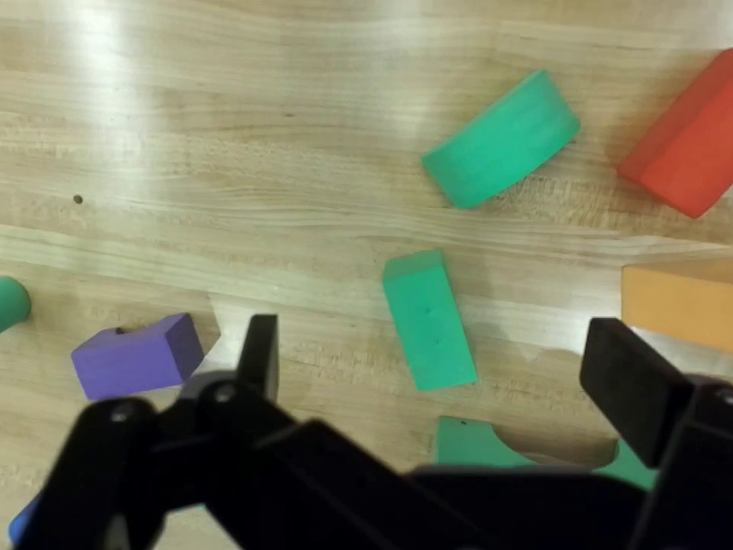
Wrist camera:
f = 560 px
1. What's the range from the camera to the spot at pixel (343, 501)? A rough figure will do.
79 millimeters
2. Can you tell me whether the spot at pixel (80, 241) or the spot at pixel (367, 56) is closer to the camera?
the spot at pixel (367, 56)
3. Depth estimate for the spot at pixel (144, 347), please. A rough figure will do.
355 millimeters
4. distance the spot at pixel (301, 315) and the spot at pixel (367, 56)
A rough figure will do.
168 millimeters
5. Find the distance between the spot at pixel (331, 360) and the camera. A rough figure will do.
386 millimeters
